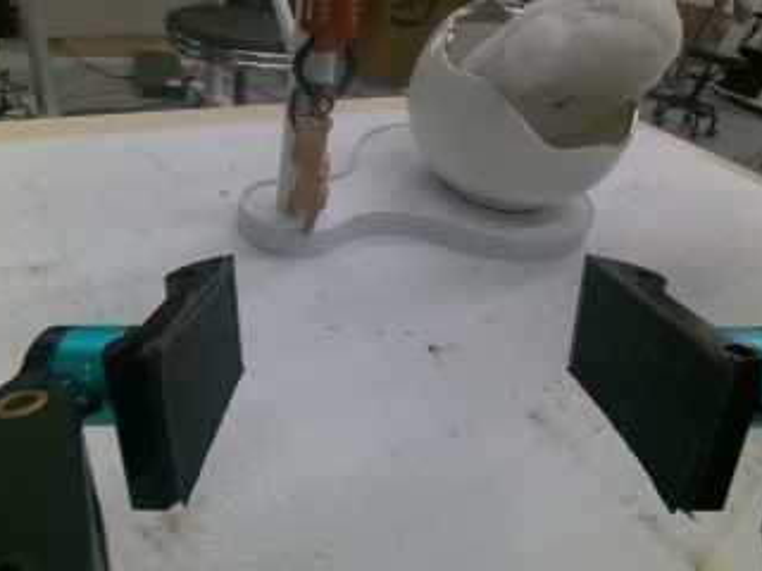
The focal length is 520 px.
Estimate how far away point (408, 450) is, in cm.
18.8
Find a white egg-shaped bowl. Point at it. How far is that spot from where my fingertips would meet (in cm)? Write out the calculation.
Where the fingertips would meet: at (406, 319), depth ≈ 11.4 cm
White egg-shaped bowl: at (515, 172), depth ≈ 28.5 cm
Ahead = object depth − fingertip depth = 28.5 − 11.4 = 17.1 cm
Right of the fingertips ≈ 7.5 cm
Down from the fingertips ≈ -7.0 cm
Total distance = √(ahead² + right² + down²) = √(17.1² + 7.5² + (-7.0)²) = 19.9 cm
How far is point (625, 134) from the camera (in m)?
0.310
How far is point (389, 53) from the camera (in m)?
2.556
